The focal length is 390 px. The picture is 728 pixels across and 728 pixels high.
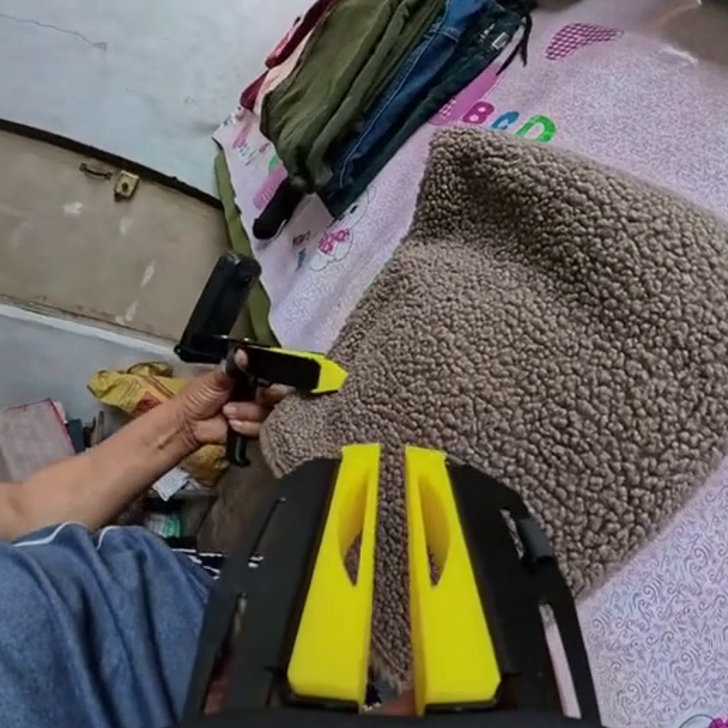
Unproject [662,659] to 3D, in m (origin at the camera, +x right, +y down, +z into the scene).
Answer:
(0.174, 0.161, 0.143)

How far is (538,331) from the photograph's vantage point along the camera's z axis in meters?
0.19

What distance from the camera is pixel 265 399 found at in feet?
1.16

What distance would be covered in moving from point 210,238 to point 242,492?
1.31 meters

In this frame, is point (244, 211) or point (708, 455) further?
point (244, 211)

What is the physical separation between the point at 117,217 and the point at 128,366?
839 mm

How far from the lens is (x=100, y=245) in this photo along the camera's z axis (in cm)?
160.9

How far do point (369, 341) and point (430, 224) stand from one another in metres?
0.10

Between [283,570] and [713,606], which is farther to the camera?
[713,606]

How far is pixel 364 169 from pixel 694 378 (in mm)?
465

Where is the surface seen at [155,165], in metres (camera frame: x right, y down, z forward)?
(-0.865, -0.865, 1.476)

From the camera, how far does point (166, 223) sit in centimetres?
168.8

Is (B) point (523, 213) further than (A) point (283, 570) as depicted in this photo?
Yes

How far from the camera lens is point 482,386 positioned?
19.9 cm

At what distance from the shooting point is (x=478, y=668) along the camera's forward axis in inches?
2.02

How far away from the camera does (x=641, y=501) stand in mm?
138

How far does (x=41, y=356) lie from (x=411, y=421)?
2.30 metres

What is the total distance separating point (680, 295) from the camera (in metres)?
0.14

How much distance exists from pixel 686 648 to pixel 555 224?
0.25 metres

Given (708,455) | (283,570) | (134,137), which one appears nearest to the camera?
(283,570)

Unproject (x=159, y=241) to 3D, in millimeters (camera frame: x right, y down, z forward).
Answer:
(-951, -606, 1731)

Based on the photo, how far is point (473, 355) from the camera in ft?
0.68

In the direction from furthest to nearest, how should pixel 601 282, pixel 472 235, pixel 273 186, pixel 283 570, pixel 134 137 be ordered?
pixel 134 137 > pixel 273 186 > pixel 472 235 > pixel 601 282 > pixel 283 570
